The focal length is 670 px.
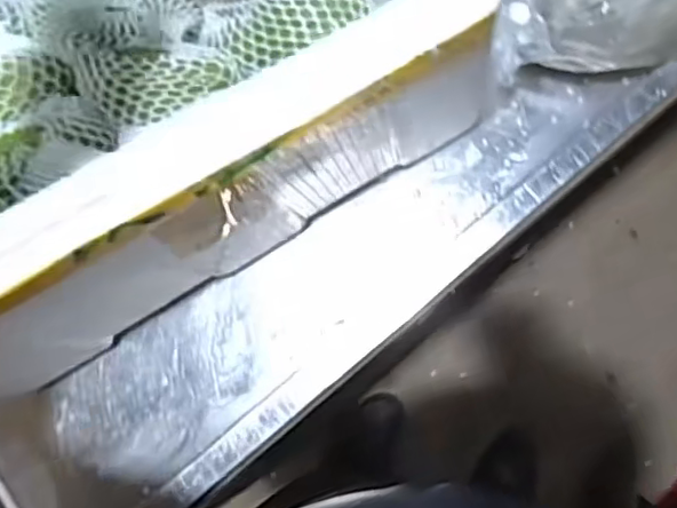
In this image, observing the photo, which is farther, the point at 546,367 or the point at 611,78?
the point at 546,367

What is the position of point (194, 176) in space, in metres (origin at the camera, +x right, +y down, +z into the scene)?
(-0.064, -0.037, 0.325)

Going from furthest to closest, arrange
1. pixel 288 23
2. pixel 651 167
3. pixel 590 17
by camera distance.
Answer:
pixel 651 167 → pixel 288 23 → pixel 590 17

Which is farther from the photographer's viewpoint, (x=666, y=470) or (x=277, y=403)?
(x=666, y=470)

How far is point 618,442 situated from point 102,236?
1095mm

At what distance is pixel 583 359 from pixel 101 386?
91.4 cm

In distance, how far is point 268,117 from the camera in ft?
1.045

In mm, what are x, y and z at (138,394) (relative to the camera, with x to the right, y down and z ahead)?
(-131, 92, 513)

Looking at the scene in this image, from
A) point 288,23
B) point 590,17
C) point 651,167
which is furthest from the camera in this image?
point 651,167

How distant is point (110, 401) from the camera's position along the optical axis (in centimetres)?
51.6

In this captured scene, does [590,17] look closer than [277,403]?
Yes

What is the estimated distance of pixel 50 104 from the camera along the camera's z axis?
0.482 meters

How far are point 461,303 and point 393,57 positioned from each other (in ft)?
2.946

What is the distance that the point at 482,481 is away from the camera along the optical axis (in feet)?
3.813

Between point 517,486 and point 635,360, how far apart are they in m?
0.304

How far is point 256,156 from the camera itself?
0.323 meters

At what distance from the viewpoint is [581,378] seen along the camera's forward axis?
1.199 m

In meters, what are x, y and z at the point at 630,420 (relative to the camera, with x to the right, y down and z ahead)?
(0.526, 0.298, 1.177)

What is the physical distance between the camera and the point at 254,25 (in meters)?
0.464

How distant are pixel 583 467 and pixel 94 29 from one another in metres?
1.060

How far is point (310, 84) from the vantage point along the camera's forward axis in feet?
1.037

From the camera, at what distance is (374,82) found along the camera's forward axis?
0.314 metres

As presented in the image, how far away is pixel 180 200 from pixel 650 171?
3.344ft
